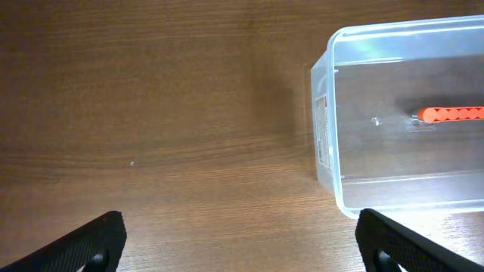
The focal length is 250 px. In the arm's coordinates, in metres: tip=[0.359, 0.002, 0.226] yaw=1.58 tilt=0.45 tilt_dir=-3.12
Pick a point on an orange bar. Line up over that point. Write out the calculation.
Orange bar: at (452, 114)
Going straight down, the gripper lands at: (242, 161)
Error right in the picture ≈ 0.265 m
Error up in the picture ≈ 0.065 m
Picture right, in the arm's axes = (cos(yaw), sin(yaw)) = (cos(1.58), sin(1.58)) = (-0.009, 1.000)
Picture up, in the arm's axes = (-sin(yaw), cos(yaw)) = (-1.000, -0.009)
Move = error right × picture right + error up × picture up = 0.265 × (-0.009, 1.000) + 0.065 × (-1.000, -0.009) = (-0.067, 0.264) m
Goal = tip + move = (0.359, 0.002) + (-0.067, 0.264) = (0.292, 0.266) m
Length of the move = √((-0.067)² + 0.264²) = 0.272 m
Lined up to begin with (within 0.02 m)? 0.272 ≥ 0.02, so no
